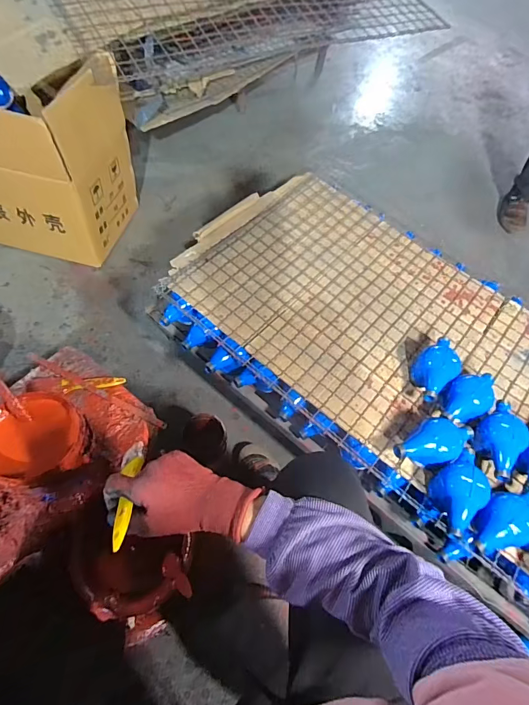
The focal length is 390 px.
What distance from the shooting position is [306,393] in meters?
0.825

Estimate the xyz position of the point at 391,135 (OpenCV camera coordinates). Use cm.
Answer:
(60.1, -103.0, 187.0)

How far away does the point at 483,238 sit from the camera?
4.775 ft

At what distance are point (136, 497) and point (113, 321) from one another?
837 mm

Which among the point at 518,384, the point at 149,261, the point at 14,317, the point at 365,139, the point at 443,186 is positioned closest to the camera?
the point at 518,384

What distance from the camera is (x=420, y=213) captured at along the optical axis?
1479 millimetres

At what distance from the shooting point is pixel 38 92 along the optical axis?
3.939 ft

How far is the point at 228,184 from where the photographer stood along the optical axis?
156.4 cm

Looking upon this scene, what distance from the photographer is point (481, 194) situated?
1610mm

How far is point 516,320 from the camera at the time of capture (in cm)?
100.8

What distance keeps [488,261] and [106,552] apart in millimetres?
1431

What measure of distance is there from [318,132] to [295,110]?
0.217 m

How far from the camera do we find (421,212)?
148.2 cm

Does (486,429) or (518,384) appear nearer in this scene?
(486,429)

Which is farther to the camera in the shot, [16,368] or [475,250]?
[475,250]

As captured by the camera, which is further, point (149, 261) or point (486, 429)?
point (149, 261)

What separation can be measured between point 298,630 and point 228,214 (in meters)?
0.959

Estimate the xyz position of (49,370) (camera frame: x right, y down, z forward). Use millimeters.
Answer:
(-448, 38, 824)

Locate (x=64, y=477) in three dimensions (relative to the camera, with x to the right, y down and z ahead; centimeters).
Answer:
(-32.2, 20.2, 63.5)

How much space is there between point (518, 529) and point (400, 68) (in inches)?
100.29

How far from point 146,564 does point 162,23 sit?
137.9 cm

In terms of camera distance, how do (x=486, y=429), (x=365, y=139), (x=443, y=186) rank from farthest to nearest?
1. (x=365, y=139)
2. (x=443, y=186)
3. (x=486, y=429)

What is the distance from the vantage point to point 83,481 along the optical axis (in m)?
0.682
